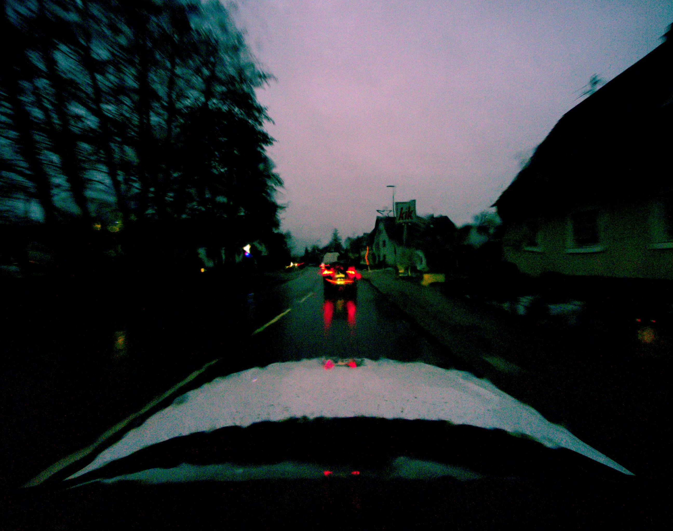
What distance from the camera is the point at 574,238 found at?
28.9 ft

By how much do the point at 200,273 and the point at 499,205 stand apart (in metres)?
24.3

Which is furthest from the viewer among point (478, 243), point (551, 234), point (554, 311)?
point (478, 243)

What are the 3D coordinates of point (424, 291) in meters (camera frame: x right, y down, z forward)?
(3.75, 1.24, 11.35)

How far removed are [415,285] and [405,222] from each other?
845 cm

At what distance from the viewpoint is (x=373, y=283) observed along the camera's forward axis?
696 inches

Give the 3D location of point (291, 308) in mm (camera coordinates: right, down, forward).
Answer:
(-1668, 1468, 8419)

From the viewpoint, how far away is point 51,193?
9344mm

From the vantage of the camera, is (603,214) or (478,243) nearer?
(603,214)

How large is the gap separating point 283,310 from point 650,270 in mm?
9907

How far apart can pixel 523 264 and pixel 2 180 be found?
56.3 ft

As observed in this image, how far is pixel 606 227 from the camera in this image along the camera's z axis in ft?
25.0

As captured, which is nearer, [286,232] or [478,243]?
[286,232]

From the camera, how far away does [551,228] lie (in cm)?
979

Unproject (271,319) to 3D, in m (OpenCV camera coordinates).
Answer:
(-1.85, 1.45, 6.67)

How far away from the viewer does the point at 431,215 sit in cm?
5432

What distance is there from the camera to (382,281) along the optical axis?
1943 cm

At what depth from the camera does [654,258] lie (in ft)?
21.0

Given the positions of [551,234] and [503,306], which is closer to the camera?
[503,306]

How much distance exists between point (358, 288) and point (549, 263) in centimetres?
798

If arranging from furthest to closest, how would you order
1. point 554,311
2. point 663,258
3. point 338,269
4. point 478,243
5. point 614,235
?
point 478,243
point 338,269
point 614,235
point 663,258
point 554,311

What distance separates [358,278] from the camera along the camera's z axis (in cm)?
1294

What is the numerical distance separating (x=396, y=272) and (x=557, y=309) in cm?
1619
